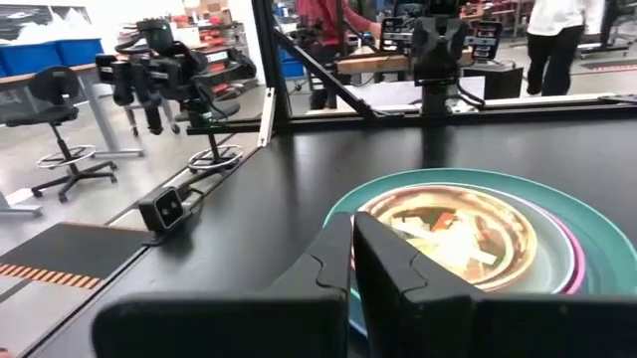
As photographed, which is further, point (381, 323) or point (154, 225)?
point (154, 225)

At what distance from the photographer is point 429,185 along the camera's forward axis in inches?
14.90

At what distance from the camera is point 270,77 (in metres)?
0.739

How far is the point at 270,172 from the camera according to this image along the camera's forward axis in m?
0.567

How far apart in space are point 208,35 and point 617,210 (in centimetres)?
418.9

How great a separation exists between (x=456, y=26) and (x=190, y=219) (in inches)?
18.98

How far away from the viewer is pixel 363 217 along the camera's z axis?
3.91 inches

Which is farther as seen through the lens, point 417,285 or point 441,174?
point 441,174

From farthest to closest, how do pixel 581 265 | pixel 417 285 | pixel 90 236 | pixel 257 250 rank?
pixel 90 236
pixel 257 250
pixel 581 265
pixel 417 285

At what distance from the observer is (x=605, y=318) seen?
0.034 meters

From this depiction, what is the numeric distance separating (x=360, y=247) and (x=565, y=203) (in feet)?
1.082

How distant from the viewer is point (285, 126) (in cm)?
79.2

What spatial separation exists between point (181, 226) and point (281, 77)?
1.455 feet

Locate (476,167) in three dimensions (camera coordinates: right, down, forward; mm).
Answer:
(240, -19, 484)

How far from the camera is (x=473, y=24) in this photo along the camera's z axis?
20.07 inches

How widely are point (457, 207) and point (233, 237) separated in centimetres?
26.4

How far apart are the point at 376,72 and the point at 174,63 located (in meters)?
1.403

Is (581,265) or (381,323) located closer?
(381,323)

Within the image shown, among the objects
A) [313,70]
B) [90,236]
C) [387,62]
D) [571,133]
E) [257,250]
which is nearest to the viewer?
[257,250]

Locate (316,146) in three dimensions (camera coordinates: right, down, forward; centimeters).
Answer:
(-0.3, -6.9, 66.4)

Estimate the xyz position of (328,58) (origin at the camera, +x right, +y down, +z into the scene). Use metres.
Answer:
(0.078, -0.844, 2.226)

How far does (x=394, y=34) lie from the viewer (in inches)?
21.04

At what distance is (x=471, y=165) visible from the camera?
0.493m
